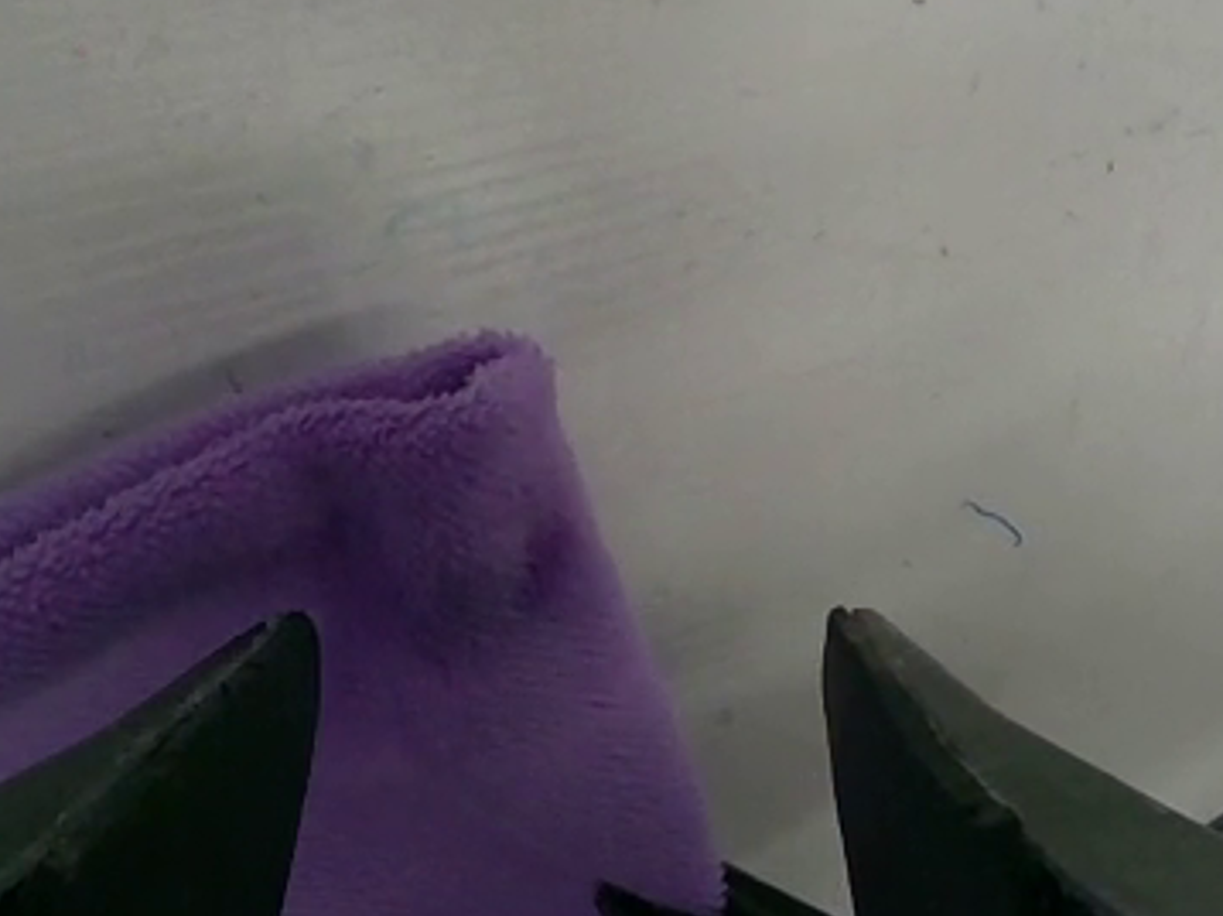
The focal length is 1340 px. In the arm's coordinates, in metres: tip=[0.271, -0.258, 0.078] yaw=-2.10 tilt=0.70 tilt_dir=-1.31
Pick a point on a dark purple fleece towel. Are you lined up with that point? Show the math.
Dark purple fleece towel: pixel (500, 763)
Going straight down, the gripper lands at: (436, 492)
Error right in the image ≈ 0.009 m
Error up in the image ≈ -0.048 m
Image right, in the arm's axes = (cos(yaw), sin(yaw)) = (cos(-2.10), sin(-2.10)) = (-0.505, -0.863)
Image up, in the arm's axes = (-sin(yaw), cos(yaw)) = (0.863, -0.505)
Move = error right × image right + error up × image up = 0.009 × (-0.505, -0.863) + (-0.048) × (0.863, -0.505) = (-0.046, 0.016) m
Target = tip + move = (0.271, -0.258) + (-0.046, 0.016) = (0.225, -0.242) m
Length of the move = √((-0.046)² + 0.016²) = 0.049 m
Lined up (within 0.02 m)? 0.049 ≥ 0.02, so no
